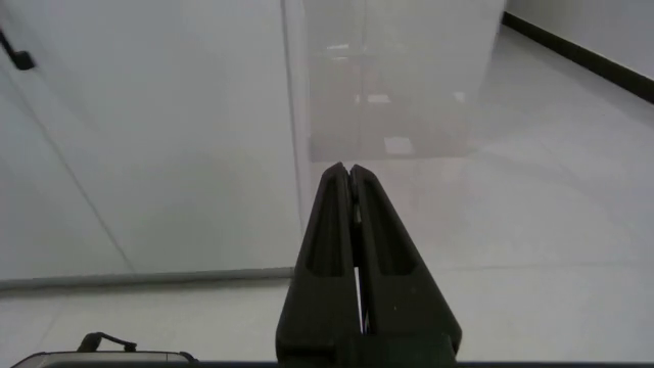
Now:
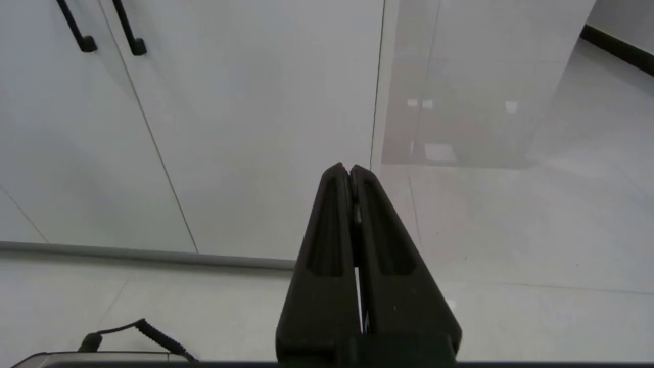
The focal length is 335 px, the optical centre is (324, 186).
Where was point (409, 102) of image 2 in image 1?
[352, 98]
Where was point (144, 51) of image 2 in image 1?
[31, 65]
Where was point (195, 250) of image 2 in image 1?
[131, 270]
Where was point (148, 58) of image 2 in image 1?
[37, 72]
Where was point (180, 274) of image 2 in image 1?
[122, 296]
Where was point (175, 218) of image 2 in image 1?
[104, 238]
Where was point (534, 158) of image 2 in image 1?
[477, 145]
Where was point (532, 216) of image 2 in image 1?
[477, 201]
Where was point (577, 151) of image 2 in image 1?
[517, 135]
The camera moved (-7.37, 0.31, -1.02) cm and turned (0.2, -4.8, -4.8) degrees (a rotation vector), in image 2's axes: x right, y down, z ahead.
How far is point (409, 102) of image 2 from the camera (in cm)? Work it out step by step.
Same point in image 1: (352, 98)
Lens distortion: small
With the camera's turn undone = (352, 98) rotated by (-0.2, 4.8, 4.8) degrees = (388, 102)
Parallax in x = 388 − 409 = -21 px
Pixels from centre = 388 − 324 = 64 px
Depth = (focal length × move right − pixels from centre × move ahead) / parallax = (335 × (-7.37) − 64 × (-1.02)) / (-21) = (-2468.95 − (-65.28)) / (-21) = -2403.67 / (-21) = 114.5 cm
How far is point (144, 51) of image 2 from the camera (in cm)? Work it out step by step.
Same point in image 1: (31, 65)
Lens distortion: small
With the camera's turn undone = (31, 65) rotated by (-0.2, 4.8, 4.8) degrees = (88, 53)
Parallax in x = 88 − 144 = -56 px
Pixels from centre = 88 − 324 = -236 px
Depth = (focal length × move right − pixels from centre × move ahead) / parallax = (335 × (-7.37) − (-236) × (-1.02)) / (-56) = (-2468.95 − 240.72) / (-56) = -2709.67 / (-56) = 48.4 cm
